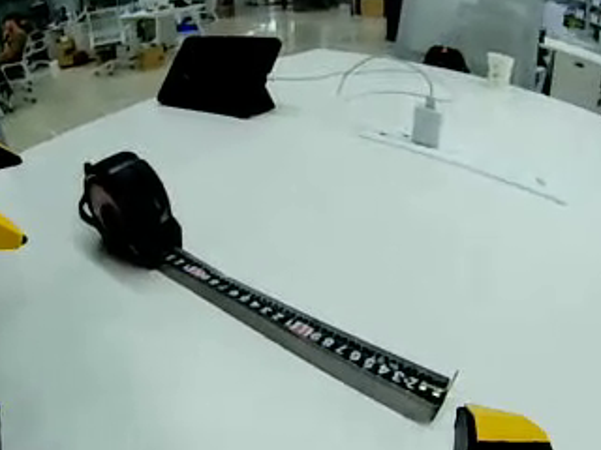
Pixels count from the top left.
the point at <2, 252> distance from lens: 32.3 cm.
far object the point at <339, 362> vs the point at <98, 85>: The point at <98, 85>.
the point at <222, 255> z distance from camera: 32.6 cm.
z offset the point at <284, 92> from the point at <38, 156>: 20.8 cm.
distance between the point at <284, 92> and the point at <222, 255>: 48.4 cm.
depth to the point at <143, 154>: 49.6 cm.
